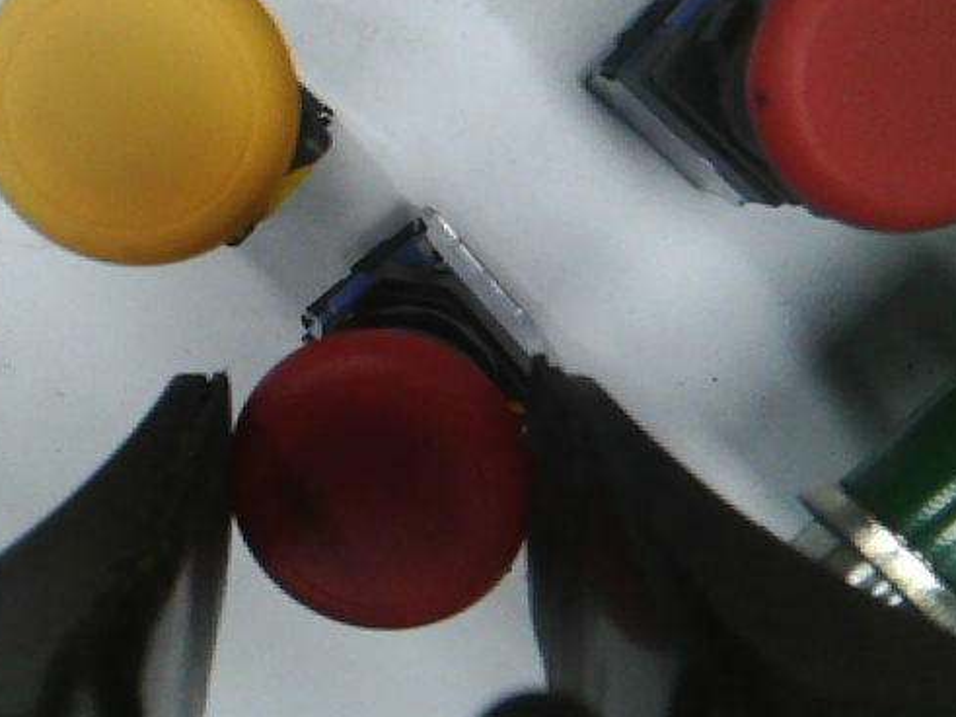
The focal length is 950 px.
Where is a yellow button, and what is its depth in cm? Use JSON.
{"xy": [135, 80], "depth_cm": 11.0}
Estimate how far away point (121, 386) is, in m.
0.191
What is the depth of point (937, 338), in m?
0.196
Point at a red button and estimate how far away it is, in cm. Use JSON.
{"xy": [378, 449], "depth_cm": 11.4}
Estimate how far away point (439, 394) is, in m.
0.114
